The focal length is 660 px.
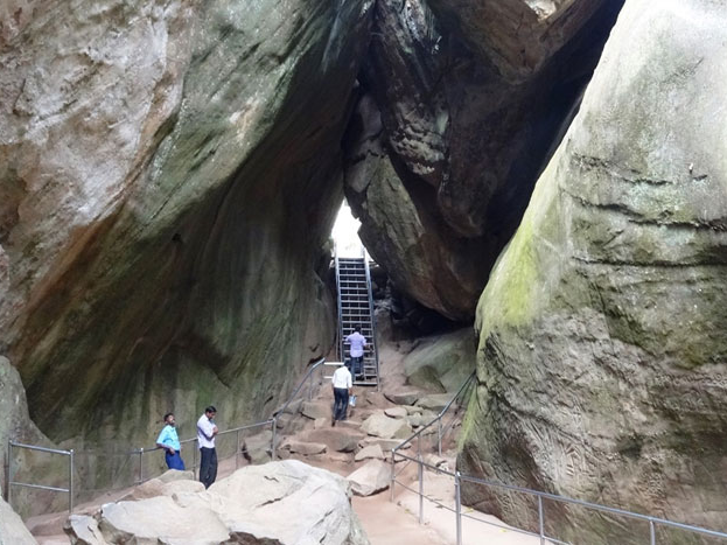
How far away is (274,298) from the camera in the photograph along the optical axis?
15.5 meters

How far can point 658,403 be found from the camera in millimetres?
6561

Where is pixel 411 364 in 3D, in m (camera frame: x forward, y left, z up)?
(16.95, -1.22, -2.35)

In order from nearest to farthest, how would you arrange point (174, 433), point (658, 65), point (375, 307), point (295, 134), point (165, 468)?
point (658, 65) → point (174, 433) → point (165, 468) → point (295, 134) → point (375, 307)

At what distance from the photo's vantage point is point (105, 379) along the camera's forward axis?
10415mm

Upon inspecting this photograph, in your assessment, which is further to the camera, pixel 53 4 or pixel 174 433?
pixel 174 433

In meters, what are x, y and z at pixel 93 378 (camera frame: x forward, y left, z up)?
(10.02, 4.08, -1.61)

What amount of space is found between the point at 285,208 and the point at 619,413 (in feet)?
34.8

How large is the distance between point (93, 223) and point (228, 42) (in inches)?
139

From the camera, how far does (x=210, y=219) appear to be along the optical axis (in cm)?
1185

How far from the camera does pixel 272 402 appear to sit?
15219 mm

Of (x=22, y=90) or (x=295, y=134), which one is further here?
(x=295, y=134)

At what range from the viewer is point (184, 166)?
9573 millimetres

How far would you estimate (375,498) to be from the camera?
1060 centimetres

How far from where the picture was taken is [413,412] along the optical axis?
14295 millimetres

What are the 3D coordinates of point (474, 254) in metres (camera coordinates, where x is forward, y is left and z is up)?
(15.76, -2.62, 0.41)

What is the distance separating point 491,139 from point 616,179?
22.4ft

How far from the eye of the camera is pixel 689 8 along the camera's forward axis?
22.6 ft

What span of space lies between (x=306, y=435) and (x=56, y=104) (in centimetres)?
821

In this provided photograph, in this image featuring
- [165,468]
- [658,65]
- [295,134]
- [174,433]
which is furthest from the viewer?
[295,134]

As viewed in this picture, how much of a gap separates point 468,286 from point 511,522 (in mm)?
8079

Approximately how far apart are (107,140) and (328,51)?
20.1 ft

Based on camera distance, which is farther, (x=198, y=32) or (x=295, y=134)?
(x=295, y=134)
